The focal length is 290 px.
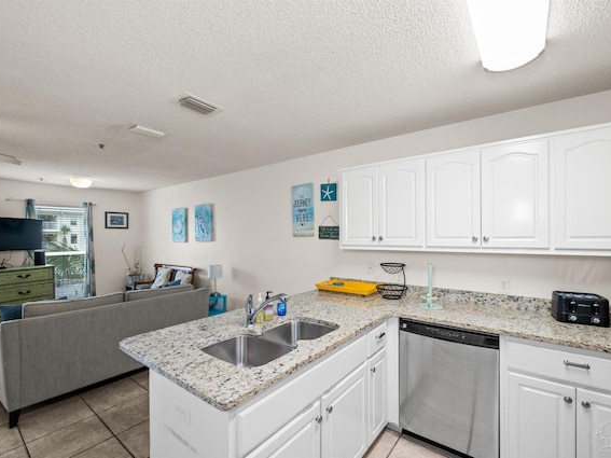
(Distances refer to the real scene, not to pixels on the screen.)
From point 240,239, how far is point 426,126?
2888 mm

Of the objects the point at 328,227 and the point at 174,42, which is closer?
the point at 174,42

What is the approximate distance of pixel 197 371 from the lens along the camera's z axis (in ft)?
4.10

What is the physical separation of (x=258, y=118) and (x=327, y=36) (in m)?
1.09

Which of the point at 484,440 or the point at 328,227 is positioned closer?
the point at 484,440

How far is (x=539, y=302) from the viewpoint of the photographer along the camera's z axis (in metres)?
2.08

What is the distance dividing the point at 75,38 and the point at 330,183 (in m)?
2.34

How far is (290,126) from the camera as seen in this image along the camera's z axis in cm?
253

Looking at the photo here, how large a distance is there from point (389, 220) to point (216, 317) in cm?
160

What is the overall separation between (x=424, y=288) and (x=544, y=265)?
897mm

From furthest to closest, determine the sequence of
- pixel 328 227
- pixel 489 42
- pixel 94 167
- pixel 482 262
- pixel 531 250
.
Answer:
pixel 94 167
pixel 328 227
pixel 482 262
pixel 531 250
pixel 489 42

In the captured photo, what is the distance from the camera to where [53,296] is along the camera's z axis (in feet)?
15.6

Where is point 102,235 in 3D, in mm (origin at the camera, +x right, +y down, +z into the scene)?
(-4080, 129, 5895)

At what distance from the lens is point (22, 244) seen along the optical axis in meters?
4.71

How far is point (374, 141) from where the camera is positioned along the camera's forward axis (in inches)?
116

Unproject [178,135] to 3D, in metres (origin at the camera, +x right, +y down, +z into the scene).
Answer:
(-1.20, -0.89, 2.75)

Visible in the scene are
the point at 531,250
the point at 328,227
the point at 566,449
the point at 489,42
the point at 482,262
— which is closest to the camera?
the point at 489,42

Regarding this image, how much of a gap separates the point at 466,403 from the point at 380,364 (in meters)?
0.56

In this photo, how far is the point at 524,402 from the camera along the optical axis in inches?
65.0

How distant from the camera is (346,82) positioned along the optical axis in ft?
5.88

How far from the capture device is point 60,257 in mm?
5512

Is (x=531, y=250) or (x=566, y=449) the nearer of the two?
(x=566, y=449)

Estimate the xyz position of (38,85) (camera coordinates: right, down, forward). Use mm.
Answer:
(-1646, -886, 1811)
